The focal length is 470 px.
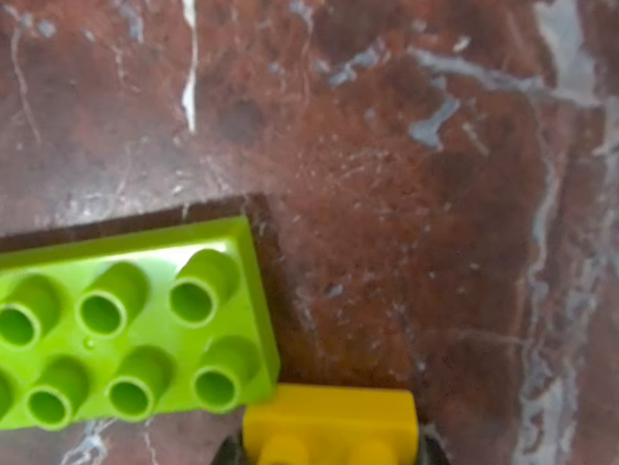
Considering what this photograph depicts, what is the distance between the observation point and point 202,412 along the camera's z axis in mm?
108

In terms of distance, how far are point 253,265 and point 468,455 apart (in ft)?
0.20

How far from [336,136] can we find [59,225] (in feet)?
0.18

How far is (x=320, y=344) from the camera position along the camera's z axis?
0.10 m

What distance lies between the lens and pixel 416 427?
0.290ft

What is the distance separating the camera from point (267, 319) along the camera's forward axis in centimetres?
9.3

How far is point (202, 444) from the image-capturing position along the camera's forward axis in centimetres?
11.1

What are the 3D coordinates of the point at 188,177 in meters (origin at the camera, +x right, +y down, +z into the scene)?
(-0.022, -0.010, 0.088)

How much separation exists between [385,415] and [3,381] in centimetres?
7.2

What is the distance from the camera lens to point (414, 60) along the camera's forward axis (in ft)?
0.25

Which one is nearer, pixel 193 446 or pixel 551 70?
pixel 551 70

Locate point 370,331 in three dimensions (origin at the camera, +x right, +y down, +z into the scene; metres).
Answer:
(0.012, 0.018, 0.096)

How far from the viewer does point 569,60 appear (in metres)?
0.07

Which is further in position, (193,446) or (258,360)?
(193,446)

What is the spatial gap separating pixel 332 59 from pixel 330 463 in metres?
0.07

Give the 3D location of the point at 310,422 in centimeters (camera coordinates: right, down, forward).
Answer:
(0.0, 3.1, 8.9)

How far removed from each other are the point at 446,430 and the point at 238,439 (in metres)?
0.04

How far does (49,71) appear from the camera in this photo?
83 millimetres

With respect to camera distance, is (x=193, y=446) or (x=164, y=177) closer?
(x=164, y=177)

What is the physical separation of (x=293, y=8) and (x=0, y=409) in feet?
0.28

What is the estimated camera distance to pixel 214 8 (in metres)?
0.08
